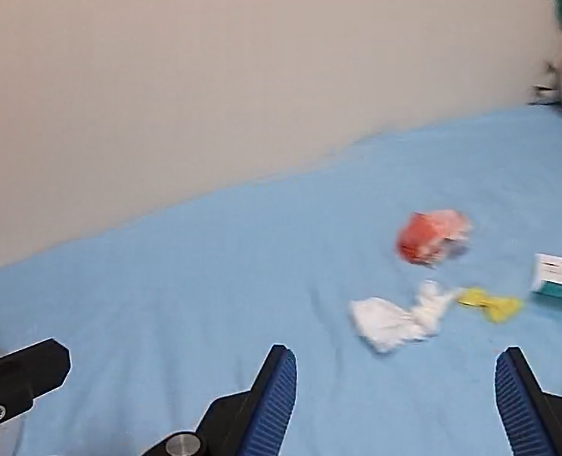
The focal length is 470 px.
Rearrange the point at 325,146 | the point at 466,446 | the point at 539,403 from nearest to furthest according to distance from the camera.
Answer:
1. the point at 539,403
2. the point at 466,446
3. the point at 325,146

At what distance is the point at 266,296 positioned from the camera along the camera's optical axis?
1.898 feet

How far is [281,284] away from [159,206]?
1.082 feet

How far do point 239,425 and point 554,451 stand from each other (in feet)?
0.206

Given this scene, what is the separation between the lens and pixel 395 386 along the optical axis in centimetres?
43.9

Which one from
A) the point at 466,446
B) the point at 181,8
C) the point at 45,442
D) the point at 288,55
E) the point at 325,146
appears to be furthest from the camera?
the point at 325,146

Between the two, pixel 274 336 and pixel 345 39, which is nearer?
pixel 274 336

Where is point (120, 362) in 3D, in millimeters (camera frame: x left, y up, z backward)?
(205, -160, -538)

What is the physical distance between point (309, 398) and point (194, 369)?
14.3cm

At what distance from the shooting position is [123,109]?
703 millimetres

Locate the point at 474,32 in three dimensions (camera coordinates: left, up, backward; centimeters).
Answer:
(-34.7, 37.7, -77.1)

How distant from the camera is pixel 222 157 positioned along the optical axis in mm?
796

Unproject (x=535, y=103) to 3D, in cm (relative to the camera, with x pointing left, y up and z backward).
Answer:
(-53.5, 27.9, -87.4)

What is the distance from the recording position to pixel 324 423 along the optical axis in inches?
16.72

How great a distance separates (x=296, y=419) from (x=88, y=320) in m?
0.340

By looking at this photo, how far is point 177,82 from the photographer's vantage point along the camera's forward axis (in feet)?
2.312

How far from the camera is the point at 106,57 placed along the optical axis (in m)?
0.652

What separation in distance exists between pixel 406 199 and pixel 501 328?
270 mm

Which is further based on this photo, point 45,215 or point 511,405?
point 45,215

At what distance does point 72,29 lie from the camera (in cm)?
61.3

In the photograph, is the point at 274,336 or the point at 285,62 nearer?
the point at 274,336

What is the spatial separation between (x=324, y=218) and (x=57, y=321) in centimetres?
42.6

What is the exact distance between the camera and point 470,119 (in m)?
0.847
